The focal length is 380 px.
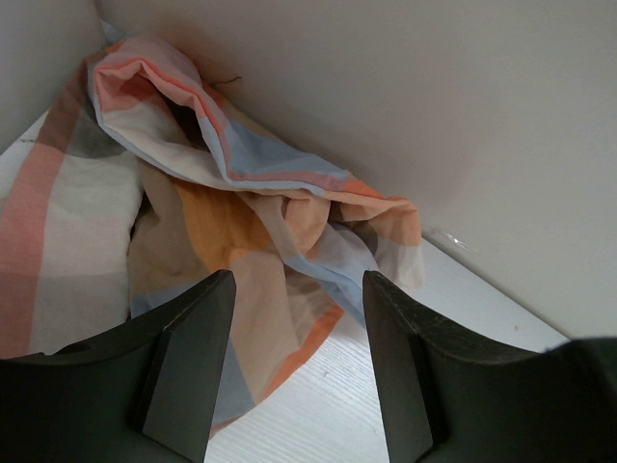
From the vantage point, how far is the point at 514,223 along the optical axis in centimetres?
28.6

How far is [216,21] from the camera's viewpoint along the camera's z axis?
261mm

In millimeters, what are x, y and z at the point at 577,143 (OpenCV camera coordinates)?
(146, -51, 204)

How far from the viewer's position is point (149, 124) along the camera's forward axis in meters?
0.240

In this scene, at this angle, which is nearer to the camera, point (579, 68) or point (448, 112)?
point (579, 68)

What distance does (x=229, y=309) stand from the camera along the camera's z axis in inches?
5.63

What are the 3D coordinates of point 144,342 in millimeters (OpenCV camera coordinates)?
(-34, 22, 77)

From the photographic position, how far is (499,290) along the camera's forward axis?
15.19 inches

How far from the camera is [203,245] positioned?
0.815 ft

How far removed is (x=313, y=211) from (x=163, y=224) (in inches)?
3.73

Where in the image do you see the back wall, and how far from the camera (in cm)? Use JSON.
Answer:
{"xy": [434, 116], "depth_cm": 23.8}

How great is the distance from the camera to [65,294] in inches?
8.55

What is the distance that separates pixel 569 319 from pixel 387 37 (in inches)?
12.86

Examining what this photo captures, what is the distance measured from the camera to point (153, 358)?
0.075 m

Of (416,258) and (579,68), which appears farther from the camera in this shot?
(416,258)

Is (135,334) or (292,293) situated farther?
(292,293)

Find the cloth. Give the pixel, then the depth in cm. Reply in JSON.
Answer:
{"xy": [193, 212], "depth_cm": 25.6}

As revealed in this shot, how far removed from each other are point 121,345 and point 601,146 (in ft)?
0.787

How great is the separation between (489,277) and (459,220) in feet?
0.306
